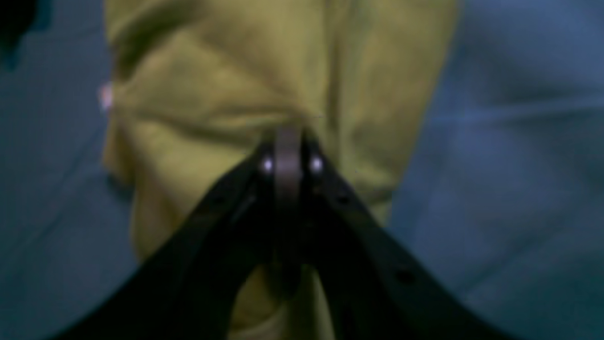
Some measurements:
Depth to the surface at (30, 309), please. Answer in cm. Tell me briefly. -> Estimated at 26.8 cm.
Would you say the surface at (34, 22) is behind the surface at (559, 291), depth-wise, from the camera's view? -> yep
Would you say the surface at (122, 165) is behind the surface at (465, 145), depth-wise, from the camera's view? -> yep
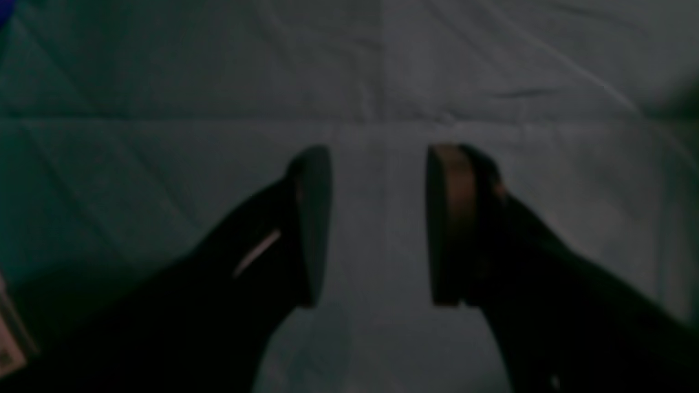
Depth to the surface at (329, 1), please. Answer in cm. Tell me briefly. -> Estimated at 19.7 cm.
